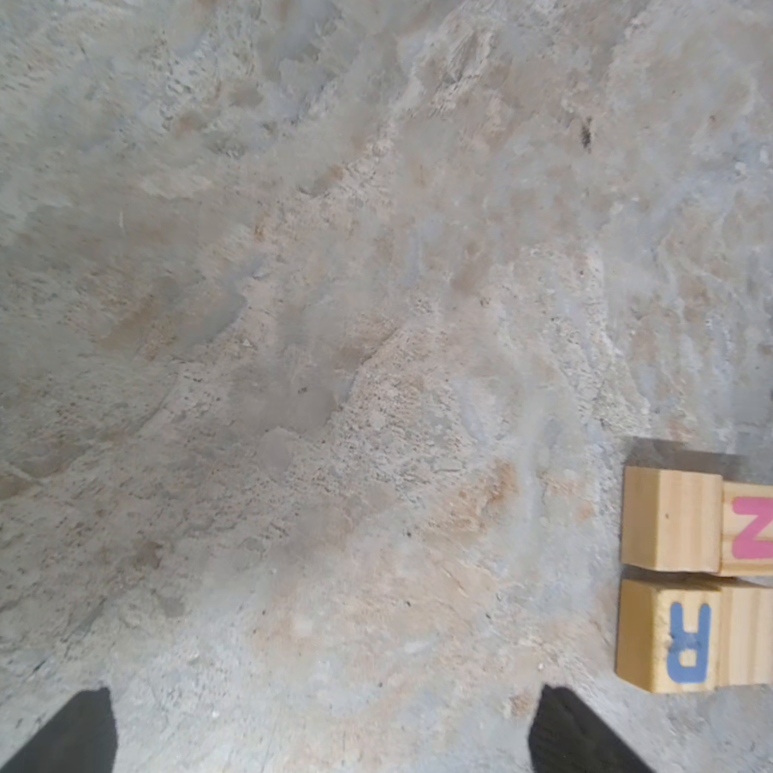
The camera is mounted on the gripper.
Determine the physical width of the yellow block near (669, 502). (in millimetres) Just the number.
32
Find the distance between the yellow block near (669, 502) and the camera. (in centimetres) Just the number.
18.4
